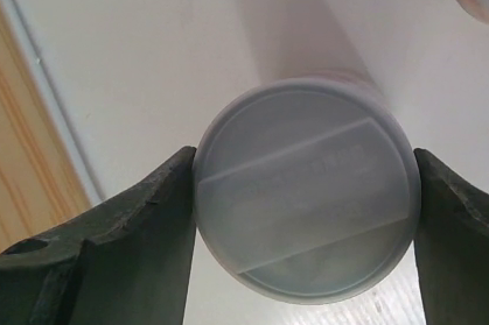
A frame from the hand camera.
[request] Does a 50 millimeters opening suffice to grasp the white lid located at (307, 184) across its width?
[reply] no
